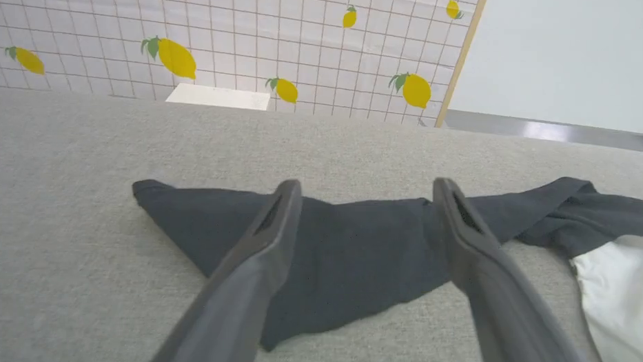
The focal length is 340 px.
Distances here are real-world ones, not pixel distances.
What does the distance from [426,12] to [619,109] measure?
93.7 centimetres

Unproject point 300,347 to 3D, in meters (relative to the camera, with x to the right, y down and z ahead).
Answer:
(-0.010, 0.081, 0.170)

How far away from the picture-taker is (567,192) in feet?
0.857

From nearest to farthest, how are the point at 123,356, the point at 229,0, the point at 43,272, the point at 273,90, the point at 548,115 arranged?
the point at 123,356, the point at 43,272, the point at 229,0, the point at 273,90, the point at 548,115

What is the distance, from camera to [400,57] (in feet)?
2.705

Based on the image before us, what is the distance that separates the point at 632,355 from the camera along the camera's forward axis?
0.178 meters

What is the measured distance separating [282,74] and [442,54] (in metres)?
0.408

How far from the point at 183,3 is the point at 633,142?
172.2 cm

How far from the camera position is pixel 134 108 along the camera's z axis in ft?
1.126

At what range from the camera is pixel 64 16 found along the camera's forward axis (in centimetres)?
77.4

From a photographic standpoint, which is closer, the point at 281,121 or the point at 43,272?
the point at 43,272

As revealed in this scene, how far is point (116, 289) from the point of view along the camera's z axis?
0.609ft

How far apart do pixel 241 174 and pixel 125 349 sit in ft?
0.450

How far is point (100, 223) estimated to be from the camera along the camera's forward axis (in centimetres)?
21.8

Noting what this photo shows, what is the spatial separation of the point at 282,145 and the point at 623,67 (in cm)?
131.7

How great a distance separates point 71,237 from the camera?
0.684 ft

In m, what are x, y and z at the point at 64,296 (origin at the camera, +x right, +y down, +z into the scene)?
(-0.129, 0.058, 0.180)

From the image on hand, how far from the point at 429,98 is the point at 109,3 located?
78.7 centimetres

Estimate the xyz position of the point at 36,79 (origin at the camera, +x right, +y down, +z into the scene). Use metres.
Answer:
(-0.708, -0.252, 0.872)

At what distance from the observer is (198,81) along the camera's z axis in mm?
873

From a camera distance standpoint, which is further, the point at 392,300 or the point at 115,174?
the point at 115,174

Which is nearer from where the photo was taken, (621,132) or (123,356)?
(123,356)

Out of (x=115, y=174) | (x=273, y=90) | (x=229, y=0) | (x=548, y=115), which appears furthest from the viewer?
(x=548, y=115)
